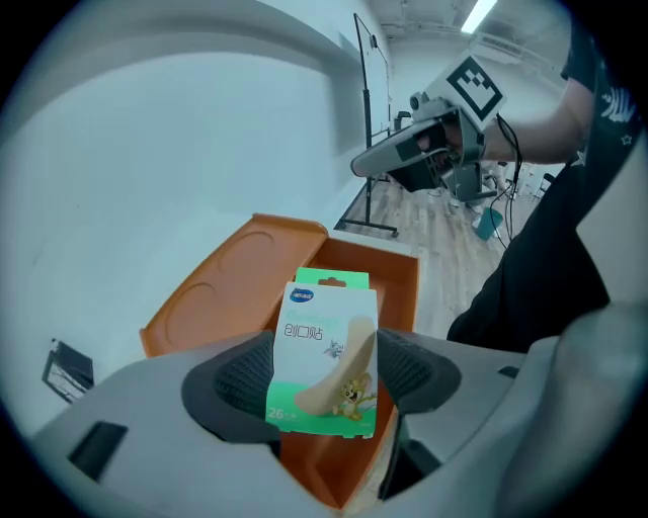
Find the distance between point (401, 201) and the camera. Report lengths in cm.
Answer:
205.8
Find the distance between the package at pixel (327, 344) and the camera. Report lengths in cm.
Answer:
8.9
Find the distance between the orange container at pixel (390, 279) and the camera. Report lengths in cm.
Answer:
23.8
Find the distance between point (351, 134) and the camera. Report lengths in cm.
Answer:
145.5
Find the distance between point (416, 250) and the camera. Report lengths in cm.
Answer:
141.6
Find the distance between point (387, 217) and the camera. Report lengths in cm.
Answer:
183.0
